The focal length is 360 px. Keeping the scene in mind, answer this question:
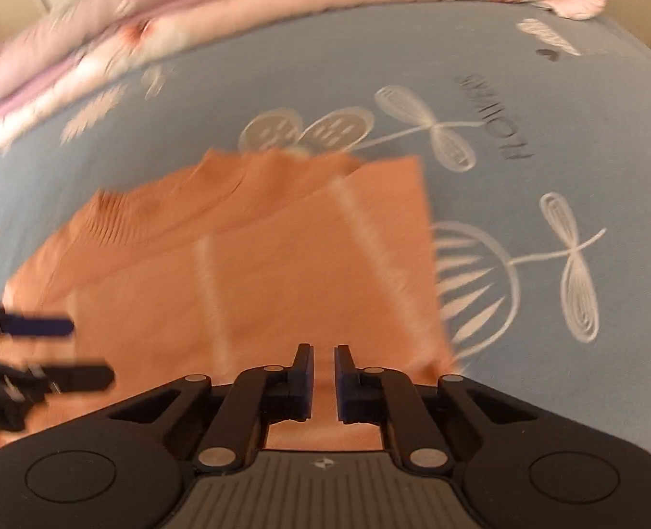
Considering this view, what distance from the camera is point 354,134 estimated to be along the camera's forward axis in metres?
0.317

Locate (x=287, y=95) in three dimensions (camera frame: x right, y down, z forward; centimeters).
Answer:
(-4.3, -19.2, 37.5)

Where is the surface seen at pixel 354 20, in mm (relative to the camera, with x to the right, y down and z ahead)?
(45, -381, 466)

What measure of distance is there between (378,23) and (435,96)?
0.228m

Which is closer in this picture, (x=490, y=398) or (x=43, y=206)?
(x=490, y=398)

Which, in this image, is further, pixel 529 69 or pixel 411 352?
pixel 529 69

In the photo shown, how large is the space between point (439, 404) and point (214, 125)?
1.249 ft

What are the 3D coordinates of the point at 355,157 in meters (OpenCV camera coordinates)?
(0.024, -0.087, 0.285)

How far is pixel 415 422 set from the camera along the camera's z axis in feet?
0.225

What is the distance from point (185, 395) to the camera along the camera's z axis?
0.079 meters

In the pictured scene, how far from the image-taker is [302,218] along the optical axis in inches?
10.08

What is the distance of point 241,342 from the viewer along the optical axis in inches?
8.11

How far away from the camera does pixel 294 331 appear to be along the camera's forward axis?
20.5 cm

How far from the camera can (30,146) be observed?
1.746ft

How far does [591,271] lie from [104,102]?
72.4 cm

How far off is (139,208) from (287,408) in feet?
0.931

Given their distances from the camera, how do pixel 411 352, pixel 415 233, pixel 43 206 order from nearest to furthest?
pixel 411 352
pixel 415 233
pixel 43 206

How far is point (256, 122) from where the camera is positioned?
1.176ft

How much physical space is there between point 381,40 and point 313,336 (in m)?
0.411

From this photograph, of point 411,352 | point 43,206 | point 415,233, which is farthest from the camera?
point 43,206

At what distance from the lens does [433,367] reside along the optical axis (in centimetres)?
18.8

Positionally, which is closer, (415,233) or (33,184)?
(415,233)

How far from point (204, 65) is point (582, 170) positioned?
524 mm
